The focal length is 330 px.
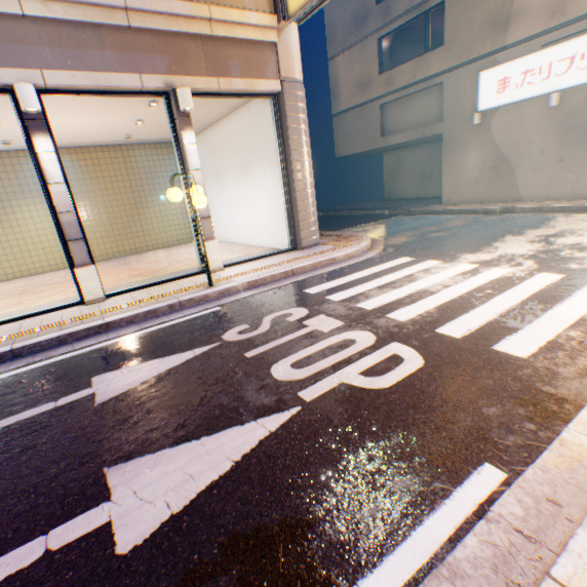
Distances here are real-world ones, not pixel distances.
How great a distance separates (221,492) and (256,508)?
32 centimetres

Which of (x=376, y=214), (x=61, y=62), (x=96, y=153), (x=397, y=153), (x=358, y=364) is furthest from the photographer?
(x=397, y=153)

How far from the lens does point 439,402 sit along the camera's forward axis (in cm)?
304

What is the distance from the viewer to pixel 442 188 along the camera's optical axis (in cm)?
1655

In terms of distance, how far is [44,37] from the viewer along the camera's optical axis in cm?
599

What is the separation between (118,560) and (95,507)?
1.80 ft

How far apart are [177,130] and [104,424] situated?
22.4ft

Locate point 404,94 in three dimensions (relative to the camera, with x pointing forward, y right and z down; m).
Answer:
(16.87, 5.56, -9.94)

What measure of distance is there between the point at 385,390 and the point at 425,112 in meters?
17.4

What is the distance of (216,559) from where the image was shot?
1.93 m

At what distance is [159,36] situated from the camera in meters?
7.01

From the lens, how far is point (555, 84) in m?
12.0

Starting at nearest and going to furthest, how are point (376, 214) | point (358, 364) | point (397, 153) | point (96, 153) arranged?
point (358, 364) < point (96, 153) < point (376, 214) < point (397, 153)

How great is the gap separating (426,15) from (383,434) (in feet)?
62.9

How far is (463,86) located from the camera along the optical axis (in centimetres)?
1461

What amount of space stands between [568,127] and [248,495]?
15935mm

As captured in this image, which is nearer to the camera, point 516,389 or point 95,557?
point 95,557

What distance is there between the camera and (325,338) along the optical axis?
15.1 ft

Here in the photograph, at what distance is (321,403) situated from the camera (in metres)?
3.23

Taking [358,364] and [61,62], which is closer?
[358,364]

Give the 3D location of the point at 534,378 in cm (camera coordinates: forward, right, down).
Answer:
(323, 232, 82)

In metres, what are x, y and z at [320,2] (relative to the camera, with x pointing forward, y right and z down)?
(7.16, 0.57, -6.19)

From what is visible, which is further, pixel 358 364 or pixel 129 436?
pixel 358 364
